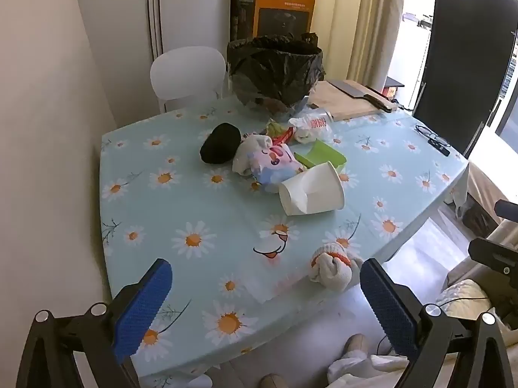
width of the white paper cup near (314, 191) in scene = 0.066 m.
the white paper cup near (314, 191) span = 0.099 m.
front-most of the white paper cup near (314, 191), the plastic bag near (272, 71) = The white paper cup.
dist the white paper cup near (314, 191) to the plastic bag near (272, 71) = 0.277 m.
